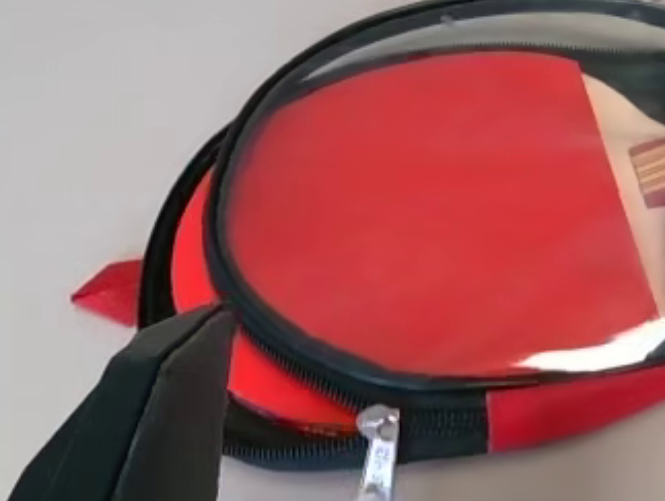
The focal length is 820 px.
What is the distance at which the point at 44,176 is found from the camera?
0.334 metres

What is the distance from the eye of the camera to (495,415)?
217 millimetres

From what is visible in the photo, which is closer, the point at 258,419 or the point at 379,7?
the point at 258,419

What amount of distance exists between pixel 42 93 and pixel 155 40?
0.175 ft

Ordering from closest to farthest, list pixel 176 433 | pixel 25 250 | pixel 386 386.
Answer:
pixel 176 433 → pixel 386 386 → pixel 25 250

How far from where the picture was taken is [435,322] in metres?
0.234

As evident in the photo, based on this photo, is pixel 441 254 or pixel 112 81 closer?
pixel 441 254

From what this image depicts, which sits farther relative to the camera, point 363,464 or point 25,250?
point 25,250

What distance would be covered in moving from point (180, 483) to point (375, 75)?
212mm

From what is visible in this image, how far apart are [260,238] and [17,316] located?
0.319ft

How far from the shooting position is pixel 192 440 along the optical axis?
10.8cm

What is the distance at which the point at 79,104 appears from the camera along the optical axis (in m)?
0.356

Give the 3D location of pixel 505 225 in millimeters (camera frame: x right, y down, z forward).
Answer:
(54, -8, 249)

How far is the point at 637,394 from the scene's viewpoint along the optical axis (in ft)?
0.716

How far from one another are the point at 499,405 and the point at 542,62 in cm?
13.0

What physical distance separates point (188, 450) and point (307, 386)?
12.7 cm

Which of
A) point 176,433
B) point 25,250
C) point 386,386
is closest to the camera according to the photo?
point 176,433

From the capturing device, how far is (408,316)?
0.777 feet

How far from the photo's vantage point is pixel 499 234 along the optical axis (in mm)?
248

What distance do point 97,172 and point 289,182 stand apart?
3.82 inches

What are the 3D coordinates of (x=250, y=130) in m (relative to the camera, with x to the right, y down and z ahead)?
(-0.028, -0.041, 0.287)

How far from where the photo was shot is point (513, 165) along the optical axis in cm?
26.1

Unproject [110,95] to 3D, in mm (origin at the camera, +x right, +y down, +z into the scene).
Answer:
(-92, -64, 356)
